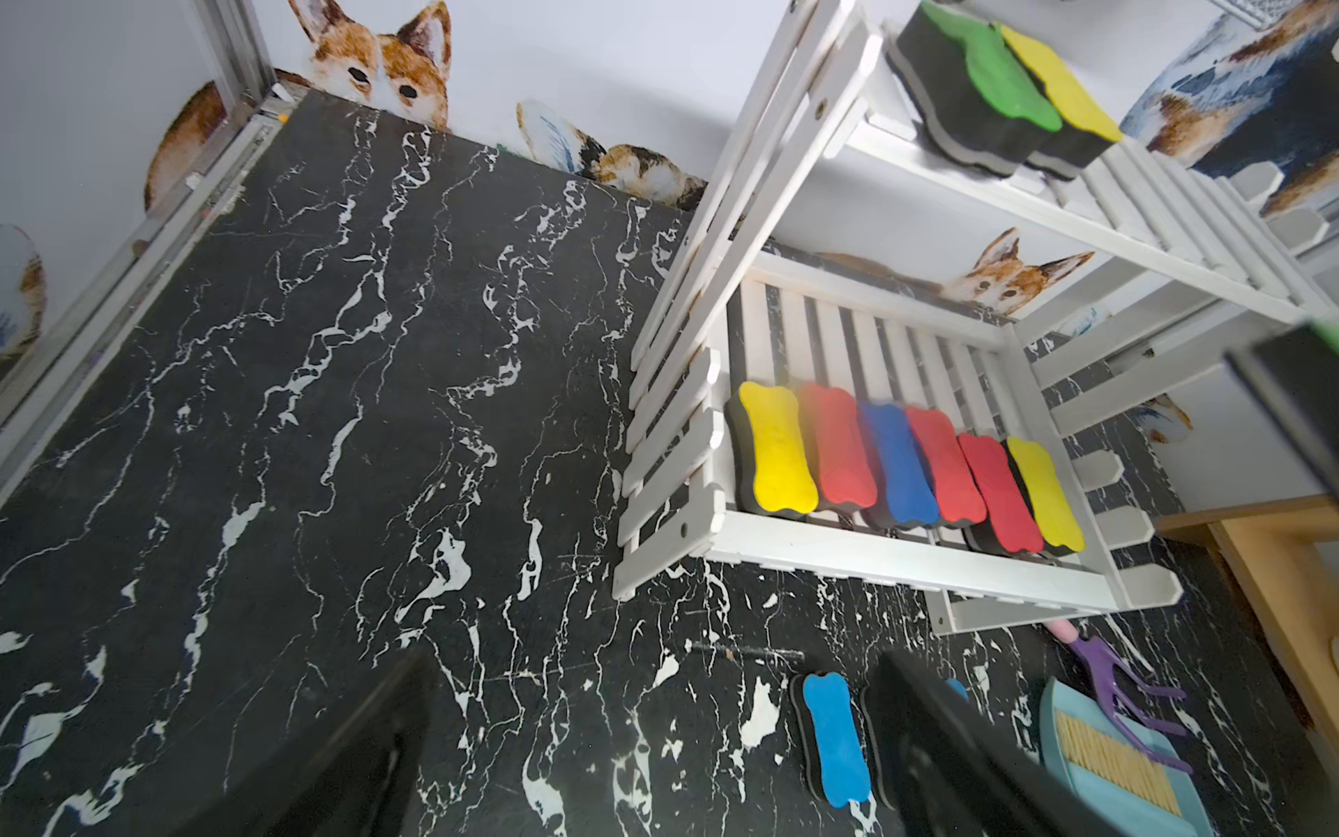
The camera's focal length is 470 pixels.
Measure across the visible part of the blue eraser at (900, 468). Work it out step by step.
True span ≈ 7.3 cm
Edge pixels: (899, 407), (901, 528)
Span in pixels = √((901 − 899)² + (528 − 407)²) = 121 px
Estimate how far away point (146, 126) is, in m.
0.391
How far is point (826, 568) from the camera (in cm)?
23.3
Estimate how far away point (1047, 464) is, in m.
0.315
